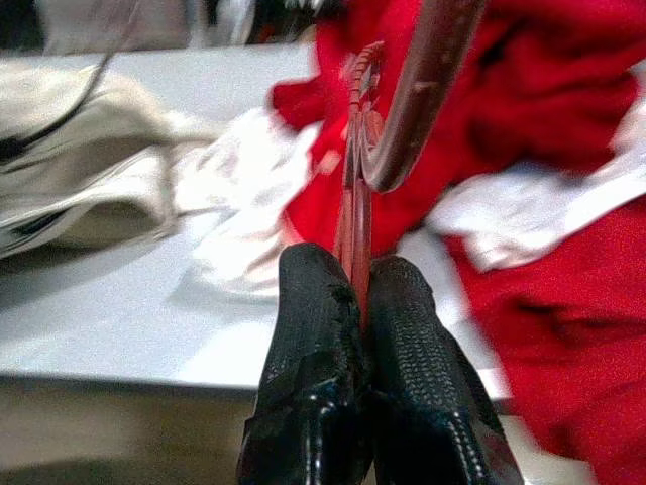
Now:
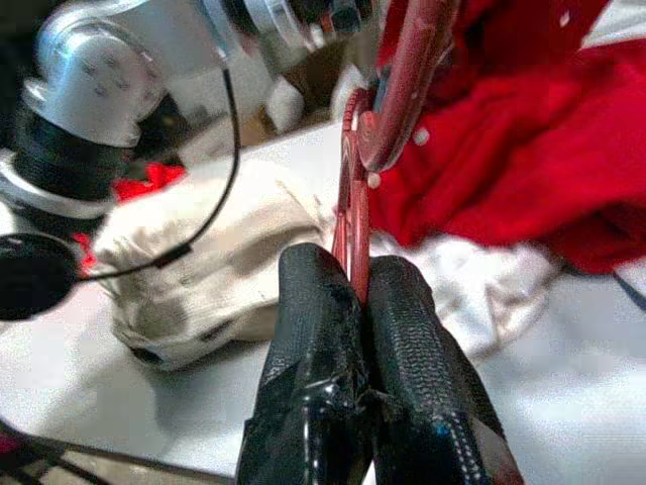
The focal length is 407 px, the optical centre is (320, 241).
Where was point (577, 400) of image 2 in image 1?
hidden
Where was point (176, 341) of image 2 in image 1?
out of view
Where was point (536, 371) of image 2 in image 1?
hidden
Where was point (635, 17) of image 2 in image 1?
hidden
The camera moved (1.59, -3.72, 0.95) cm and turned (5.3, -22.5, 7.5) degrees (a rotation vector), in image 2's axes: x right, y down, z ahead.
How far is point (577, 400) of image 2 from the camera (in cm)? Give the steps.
In image 1: hidden, so can't triangulate
Estimated depth ≈ 19.8 cm
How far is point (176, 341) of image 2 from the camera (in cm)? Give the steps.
In image 1: out of view, so can't triangulate
Estimated depth ≈ 32.0 cm
